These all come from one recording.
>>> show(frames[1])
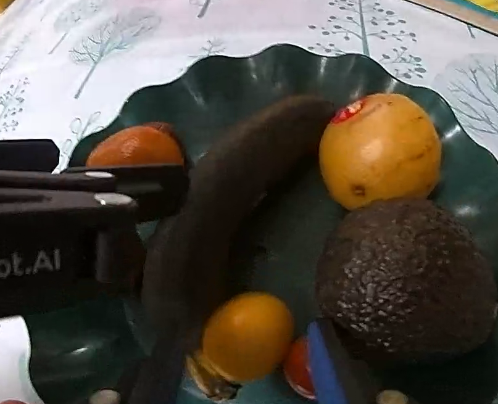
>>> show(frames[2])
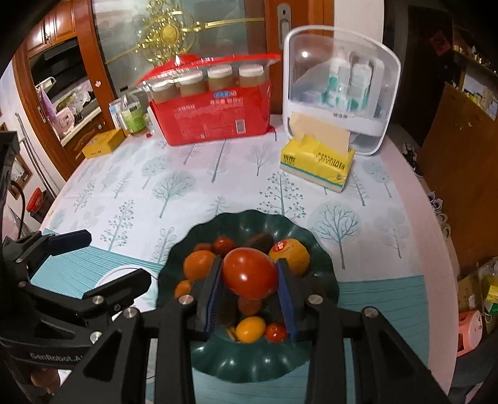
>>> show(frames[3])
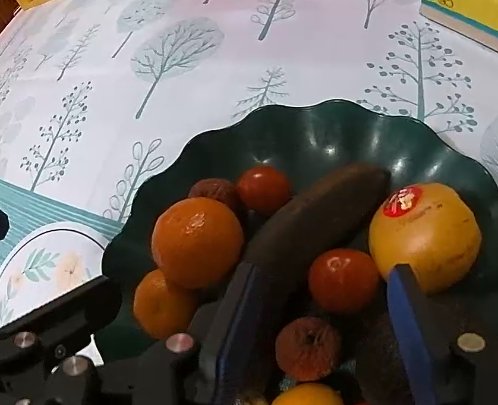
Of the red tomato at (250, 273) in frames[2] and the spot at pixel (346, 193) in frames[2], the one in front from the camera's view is the red tomato at (250, 273) in frames[2].
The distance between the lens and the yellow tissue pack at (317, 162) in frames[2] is 12.5 inches.
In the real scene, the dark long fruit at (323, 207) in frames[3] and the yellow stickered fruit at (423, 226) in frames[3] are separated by 2.0 inches, point to point.
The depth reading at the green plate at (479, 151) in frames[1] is 6.0 inches.
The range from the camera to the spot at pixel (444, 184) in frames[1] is 6.2 inches.
